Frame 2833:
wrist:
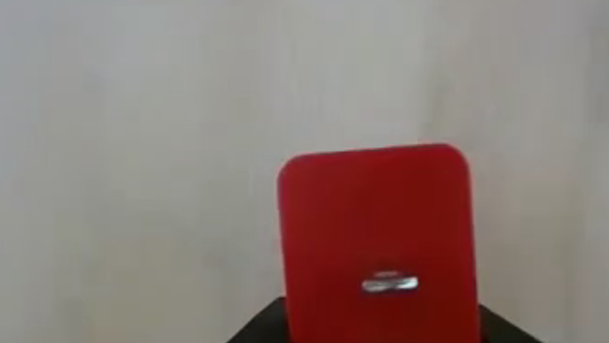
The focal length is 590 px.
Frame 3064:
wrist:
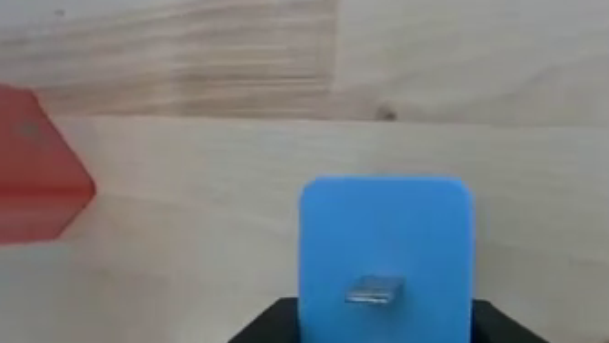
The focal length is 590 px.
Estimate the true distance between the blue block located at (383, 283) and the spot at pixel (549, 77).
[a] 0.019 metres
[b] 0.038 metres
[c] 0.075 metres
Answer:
c
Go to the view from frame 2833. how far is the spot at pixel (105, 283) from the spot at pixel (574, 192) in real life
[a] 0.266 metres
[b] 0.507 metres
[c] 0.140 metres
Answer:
c
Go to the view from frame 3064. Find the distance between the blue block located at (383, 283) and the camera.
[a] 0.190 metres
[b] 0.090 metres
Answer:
b
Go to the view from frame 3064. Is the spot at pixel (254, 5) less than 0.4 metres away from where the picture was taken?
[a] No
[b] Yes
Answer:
b
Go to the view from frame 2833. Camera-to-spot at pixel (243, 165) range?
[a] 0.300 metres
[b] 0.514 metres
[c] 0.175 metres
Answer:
c
